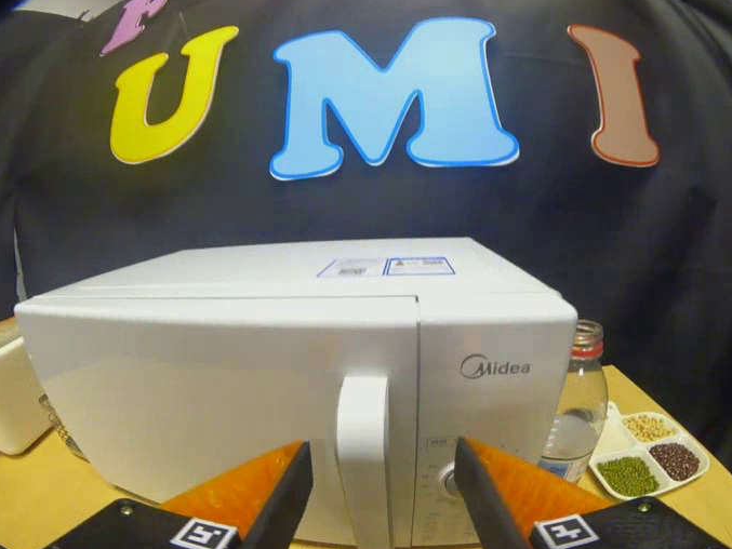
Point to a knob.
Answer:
(448, 481)

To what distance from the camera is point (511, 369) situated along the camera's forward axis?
131 mm

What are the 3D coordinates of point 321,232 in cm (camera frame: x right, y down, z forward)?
(-6.3, -6.8, 49.4)

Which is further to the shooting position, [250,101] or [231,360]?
[250,101]

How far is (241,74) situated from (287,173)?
0.778 ft

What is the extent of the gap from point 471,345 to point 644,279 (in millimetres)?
494

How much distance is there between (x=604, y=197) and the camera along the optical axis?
41.6cm

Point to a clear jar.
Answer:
(581, 405)

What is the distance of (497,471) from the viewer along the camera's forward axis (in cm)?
10.0

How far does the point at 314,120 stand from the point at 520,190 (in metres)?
0.309

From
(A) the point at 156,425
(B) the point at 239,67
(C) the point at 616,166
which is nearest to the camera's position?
(A) the point at 156,425

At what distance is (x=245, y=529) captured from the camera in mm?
66

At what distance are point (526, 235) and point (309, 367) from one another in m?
0.405

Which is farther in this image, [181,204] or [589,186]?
[181,204]

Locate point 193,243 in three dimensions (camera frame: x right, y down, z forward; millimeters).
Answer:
(-284, -63, 534)

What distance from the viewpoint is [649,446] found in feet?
0.805

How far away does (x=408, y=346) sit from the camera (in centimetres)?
13.2

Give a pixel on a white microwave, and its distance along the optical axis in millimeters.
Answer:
[291, 367], 140 millimeters

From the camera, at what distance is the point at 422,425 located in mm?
141

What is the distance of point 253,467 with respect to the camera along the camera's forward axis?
0.337ft
